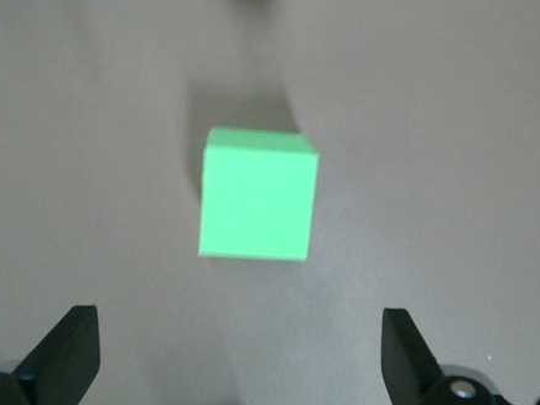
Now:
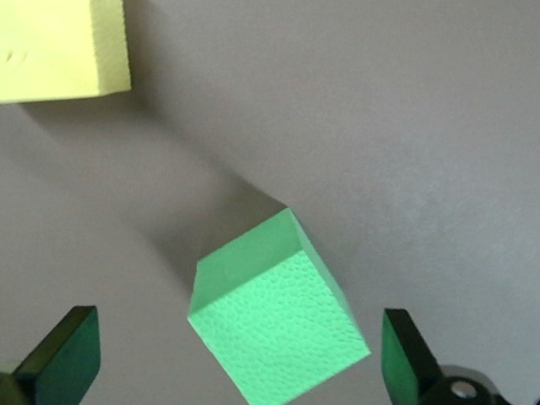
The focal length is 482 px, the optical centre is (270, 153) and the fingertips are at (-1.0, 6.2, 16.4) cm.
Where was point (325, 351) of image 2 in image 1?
[278, 236]
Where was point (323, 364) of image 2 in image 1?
[270, 245]
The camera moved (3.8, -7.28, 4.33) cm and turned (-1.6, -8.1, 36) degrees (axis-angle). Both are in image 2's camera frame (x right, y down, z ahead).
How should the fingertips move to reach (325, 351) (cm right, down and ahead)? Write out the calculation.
Same point in image 1: (278, 236)
Lens distortion: small
Corrected for the turn = (278, 236) rotated by (1.6, 8.1, -36) degrees = (386, 183)
Parallax in y = 183 - 351 = -168 px
Pixels from centre = 183 - 153 = 30 px
Depth = (focal length × move down - pixels from centre × move ahead) / parallax = (482 × (-7.28) - 30 × 4.33) / (-168) = (-3508.96 - 129.9) / (-168) = -3638.86 / (-168) = 21.7 cm
Right of the camera = (x - centre x) × depth / focal length = (325 - 270) × 21.7 / 482 = 2.5 cm
Down from the camera = (y - centre y) × depth / focal length = (351 - 153) × 21.7 / 482 = 8.9 cm
From the fingertips = (right, down, depth) - fingertips = (2.5, 8.9, 21.7) - (-1.0, 6.2, 16.4) = (3.5, 2.7, 5.3) cm
Between the fingers? no
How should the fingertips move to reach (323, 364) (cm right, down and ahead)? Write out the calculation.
Same point in image 1: (270, 245)
Lens distortion: small
Corrected for the turn = (270, 245) rotated by (1.6, 8.1, -36) degrees = (385, 195)
Parallax in y = 195 - 364 = -169 px
Pixels from centre = 195 - 153 = 42 px
Depth = (focal length × move down - pixels from centre × move ahead) / parallax = (482 × (-7.28) - 42 × 4.33) / (-169) = (-3508.96 - 181.86) / (-169) = -3690.82 / (-169) = 21.8 cm
Right of the camera = (x - centre x) × depth / focal length = (323 - 270) × 21.8 / 482 = 2.4 cm
Down from the camera = (y - centre y) × depth / focal length = (364 - 153) × 21.8 / 482 = 9.5 cm
From the fingertips = (right, down, depth) - fingertips = (2.4, 9.5, 21.8) - (-1.0, 6.2, 16.4) = (3.4, 3.3, 5.4) cm
Between the fingers? no
